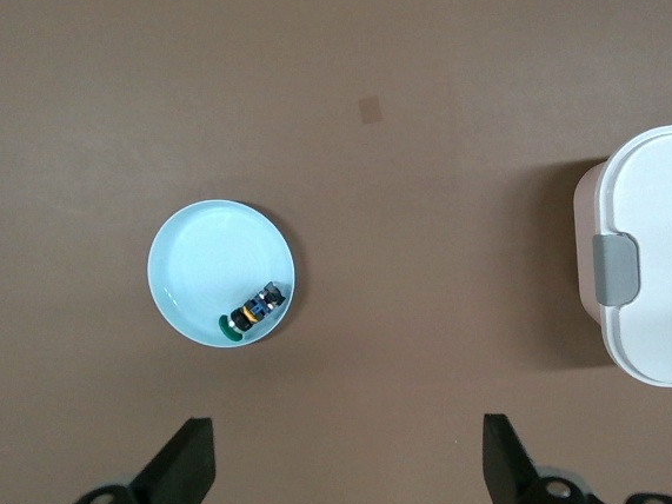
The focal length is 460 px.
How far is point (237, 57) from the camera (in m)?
0.545
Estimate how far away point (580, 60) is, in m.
0.526
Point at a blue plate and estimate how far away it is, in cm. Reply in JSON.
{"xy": [218, 251], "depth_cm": 57.5}
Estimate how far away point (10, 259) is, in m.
0.592
